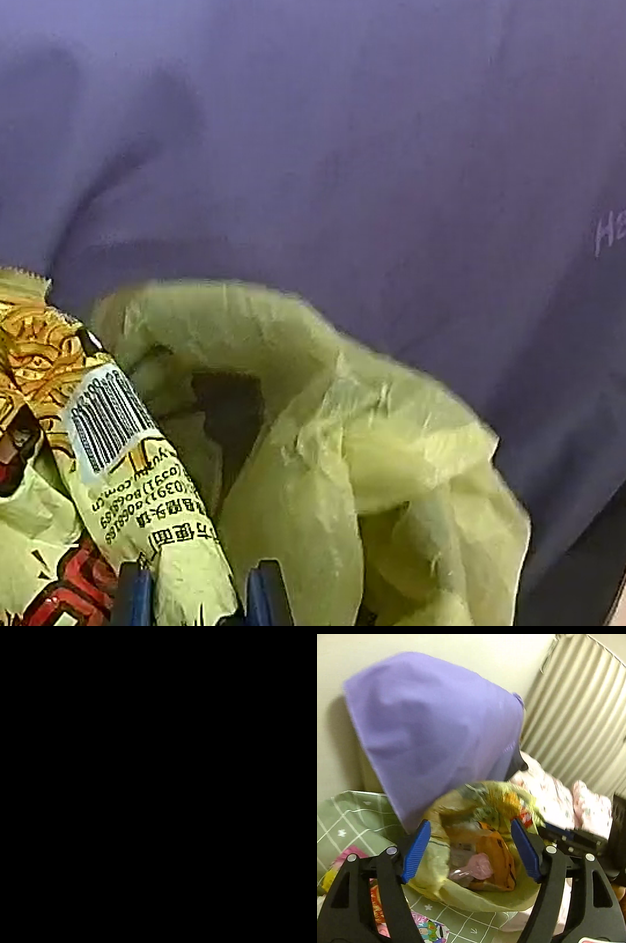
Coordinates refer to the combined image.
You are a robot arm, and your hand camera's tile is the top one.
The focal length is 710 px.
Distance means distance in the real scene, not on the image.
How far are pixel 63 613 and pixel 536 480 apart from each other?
0.372 meters

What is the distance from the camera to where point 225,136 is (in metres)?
0.267

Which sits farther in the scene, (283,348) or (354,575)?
(283,348)

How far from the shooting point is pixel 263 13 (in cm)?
26.8

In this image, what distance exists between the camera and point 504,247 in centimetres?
37.7

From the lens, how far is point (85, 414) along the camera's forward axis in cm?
13.1

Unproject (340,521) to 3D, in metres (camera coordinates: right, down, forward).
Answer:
(0.007, 0.044, 0.147)

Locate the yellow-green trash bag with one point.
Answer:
(378, 465)

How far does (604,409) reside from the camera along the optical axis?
444 millimetres

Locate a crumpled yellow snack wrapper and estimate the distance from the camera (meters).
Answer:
[77, 489], 0.122 meters

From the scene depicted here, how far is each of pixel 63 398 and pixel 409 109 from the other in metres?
0.231

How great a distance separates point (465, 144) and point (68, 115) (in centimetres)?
18.9

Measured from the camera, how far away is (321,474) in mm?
151

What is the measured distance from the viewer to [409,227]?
0.333m

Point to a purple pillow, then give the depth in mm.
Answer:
(309, 95), 283 mm

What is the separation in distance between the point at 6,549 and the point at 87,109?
17.3cm

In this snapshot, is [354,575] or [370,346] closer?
[354,575]

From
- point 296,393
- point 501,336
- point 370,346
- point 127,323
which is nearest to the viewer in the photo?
point 296,393

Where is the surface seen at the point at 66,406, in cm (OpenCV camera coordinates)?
(-4.8, 1.8, 13.3)

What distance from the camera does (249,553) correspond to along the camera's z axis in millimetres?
161
